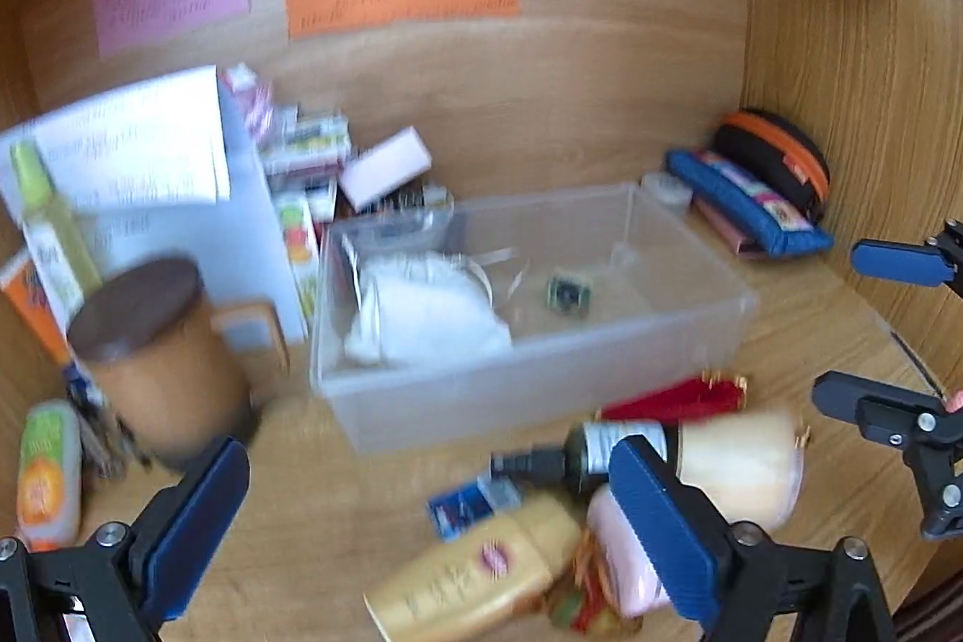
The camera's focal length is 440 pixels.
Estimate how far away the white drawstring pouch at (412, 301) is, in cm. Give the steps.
Actual size ≈ 8.8 cm
Edges: (358, 302), (491, 301)
Size in the image = √((491 − 358)² + (302 − 301)²) = 133 px
Depth = focal length × actual size / size in the image = 440 × 8.8 / 133 = 29.1 cm
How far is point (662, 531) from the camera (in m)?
0.08
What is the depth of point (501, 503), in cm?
21.6
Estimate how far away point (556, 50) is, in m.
0.37
